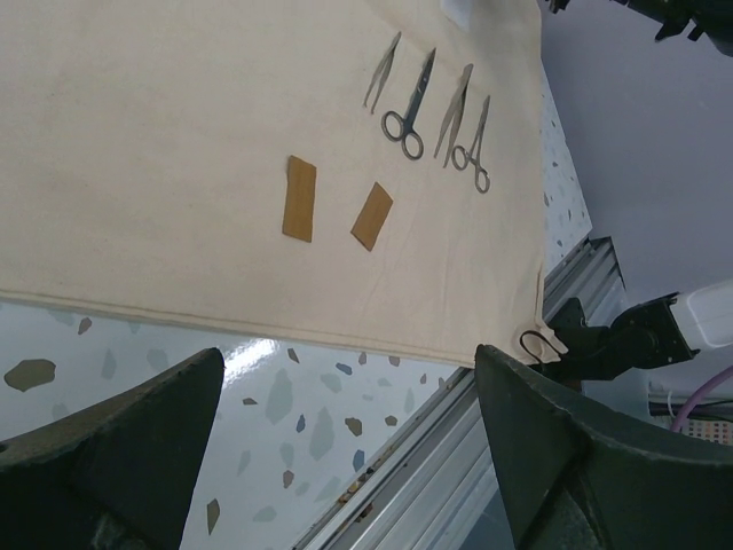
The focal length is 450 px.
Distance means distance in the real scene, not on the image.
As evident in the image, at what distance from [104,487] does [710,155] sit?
0.763m

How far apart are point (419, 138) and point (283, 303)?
220 mm

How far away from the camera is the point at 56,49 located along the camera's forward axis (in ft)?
0.749

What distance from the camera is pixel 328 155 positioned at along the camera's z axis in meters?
0.346

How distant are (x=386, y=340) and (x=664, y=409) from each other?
0.639 meters

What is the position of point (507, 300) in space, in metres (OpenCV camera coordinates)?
(0.149, 0.024, 0.496)

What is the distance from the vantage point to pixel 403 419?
1.209 ft

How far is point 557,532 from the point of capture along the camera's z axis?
0.284ft

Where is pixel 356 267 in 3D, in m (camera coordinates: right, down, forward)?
(-0.013, -0.009, 0.351)

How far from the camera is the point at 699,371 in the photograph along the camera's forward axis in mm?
727

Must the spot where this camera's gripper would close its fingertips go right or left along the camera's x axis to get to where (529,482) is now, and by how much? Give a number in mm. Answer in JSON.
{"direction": "right", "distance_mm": 43}

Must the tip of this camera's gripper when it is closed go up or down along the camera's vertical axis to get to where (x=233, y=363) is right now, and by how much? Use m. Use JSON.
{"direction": "down", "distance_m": 0.028}

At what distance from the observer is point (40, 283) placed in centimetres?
21.1

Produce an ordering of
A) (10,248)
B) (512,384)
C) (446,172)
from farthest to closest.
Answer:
1. (446,172)
2. (10,248)
3. (512,384)

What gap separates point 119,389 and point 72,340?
0.110 feet

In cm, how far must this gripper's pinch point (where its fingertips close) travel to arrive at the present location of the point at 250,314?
15.3

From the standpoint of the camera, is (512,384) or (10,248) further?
(10,248)

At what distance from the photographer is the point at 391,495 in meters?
0.347

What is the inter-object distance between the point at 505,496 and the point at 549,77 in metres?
0.718

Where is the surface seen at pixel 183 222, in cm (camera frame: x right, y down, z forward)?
(-11.2, -3.3, 26.2)

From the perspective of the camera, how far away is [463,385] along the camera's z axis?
16.94 inches

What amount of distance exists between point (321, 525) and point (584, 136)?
66.3cm

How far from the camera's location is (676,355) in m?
0.433

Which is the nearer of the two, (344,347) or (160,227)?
(160,227)

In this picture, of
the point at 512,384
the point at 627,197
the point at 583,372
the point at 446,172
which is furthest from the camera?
the point at 627,197

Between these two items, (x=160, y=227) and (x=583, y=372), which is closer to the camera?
(x=160, y=227)

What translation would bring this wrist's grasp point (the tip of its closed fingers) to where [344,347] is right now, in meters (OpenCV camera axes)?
(-0.014, 0.027, 0.187)
